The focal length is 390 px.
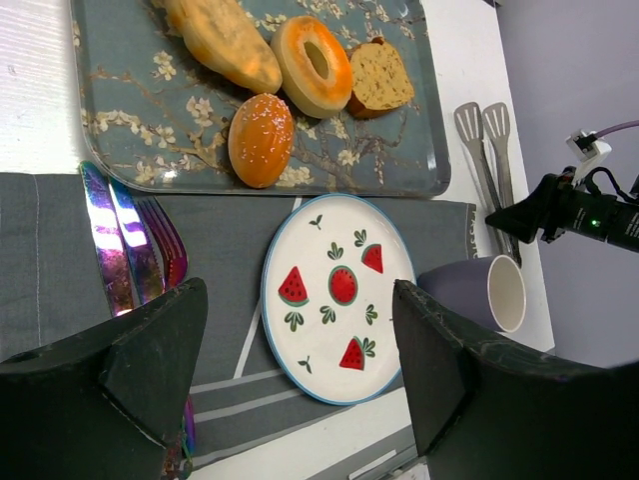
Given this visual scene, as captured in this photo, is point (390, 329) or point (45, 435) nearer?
point (45, 435)

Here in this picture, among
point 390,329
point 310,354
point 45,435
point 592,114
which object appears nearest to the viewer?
point 45,435

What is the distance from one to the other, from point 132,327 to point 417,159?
0.481 metres

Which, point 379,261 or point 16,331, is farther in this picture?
point 379,261

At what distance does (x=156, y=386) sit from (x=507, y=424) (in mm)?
81

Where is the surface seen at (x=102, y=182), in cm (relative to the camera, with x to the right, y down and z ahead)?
(-15.0, -4.4, 27.8)

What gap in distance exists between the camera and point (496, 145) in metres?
0.675

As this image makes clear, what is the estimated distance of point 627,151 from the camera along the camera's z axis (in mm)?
665

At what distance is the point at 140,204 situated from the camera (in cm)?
28.8

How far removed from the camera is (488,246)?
0.604 m

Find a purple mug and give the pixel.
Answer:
(494, 293)

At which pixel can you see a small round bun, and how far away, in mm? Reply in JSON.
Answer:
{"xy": [262, 141], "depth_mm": 318}

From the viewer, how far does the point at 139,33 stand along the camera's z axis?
30.9 cm

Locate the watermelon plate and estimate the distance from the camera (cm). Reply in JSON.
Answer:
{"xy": [319, 350], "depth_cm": 37.1}

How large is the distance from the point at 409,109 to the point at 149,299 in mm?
409

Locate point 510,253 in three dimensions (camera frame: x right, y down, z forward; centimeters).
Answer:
(32.3, 1.6, 63.4)

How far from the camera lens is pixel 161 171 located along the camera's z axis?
1.007 ft

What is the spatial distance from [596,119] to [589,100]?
0.038 metres

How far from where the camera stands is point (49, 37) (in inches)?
10.78

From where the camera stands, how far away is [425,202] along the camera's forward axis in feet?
1.643
